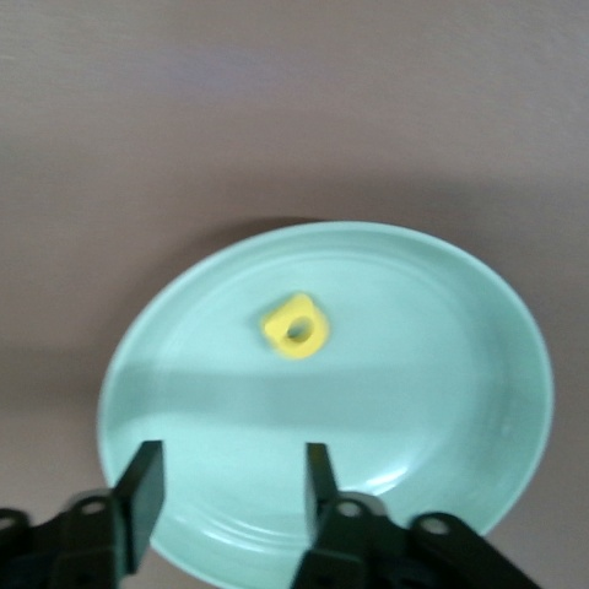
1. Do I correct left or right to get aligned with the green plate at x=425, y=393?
Right.
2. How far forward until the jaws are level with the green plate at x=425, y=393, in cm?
It's 6.5 centimetres.
